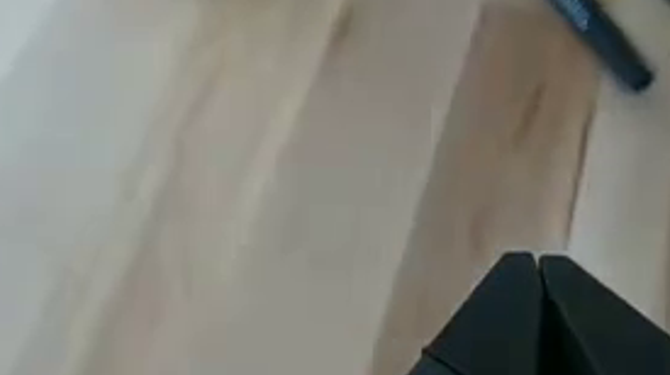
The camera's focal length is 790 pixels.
How far apart, point to point, are the surface at 600,140 and the surface at 544,120? Roughly is fine.
=> About 18 millimetres.
How far back from the lens is the surface at 79,271? Roughly is fine.
=> About 229 millimetres.
depth check: the surface at 544,120 beyond the surface at 444,366? Return a boolean.
=> True
